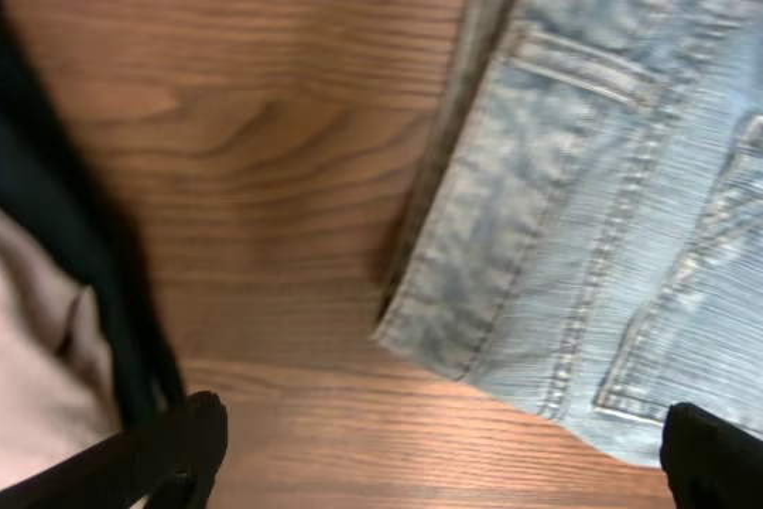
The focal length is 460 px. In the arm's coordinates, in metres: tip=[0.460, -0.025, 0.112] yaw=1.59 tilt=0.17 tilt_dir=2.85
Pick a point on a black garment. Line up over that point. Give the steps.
Black garment: at (45, 192)
Spot straight below the gripper: (432, 254)
Offset right in the picture ≈ -0.139 m
Offset up in the picture ≈ 0.033 m
Picture right, in the arm's axes = (cos(yaw), sin(yaw)) = (cos(1.59), sin(1.59)) = (-0.019, 1.000)
Picture up, in the arm's axes = (-sin(yaw), cos(yaw)) = (-1.000, -0.019)
Move = offset right · picture right + offset up · picture up = -0.139 · (-0.019, 1.000) + 0.033 · (-1.000, -0.019) = (-0.030, -0.140) m
New position = tip + move = (0.460, -0.025) + (-0.030, -0.140) = (0.430, -0.165) m
Distance to move = √((-0.030)² + (-0.140)²) = 0.143 m
Lined up before moving (within 0.02 m)? 0.143 ≥ 0.02, so no
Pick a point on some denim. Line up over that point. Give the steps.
Denim: at (652, 269)
Spot straight below the gripper: (432, 254)
Offset right in the picture ≈ 0.103 m
Offset up in the picture ≈ -0.008 m
Picture right, in the arm's axes = (cos(yaw), sin(yaw)) = (cos(1.59), sin(1.59)) = (-0.019, 1.000)
Picture up, in the arm's axes = (-sin(yaw), cos(yaw)) = (-1.000, -0.019)
Move = offset right · picture right + offset up · picture up = 0.103 · (-0.019, 1.000) + (-0.008) · (-1.000, -0.019) = (0.006, 0.103) m
New position = tip + move = (0.460, -0.025) + (0.006, 0.103) = (0.466, 0.078) m
Distance to move = √(0.006² + 0.103²) = 0.103 m
Lined up before moving (within 0.02 m)? 0.103 ≥ 0.02, so no
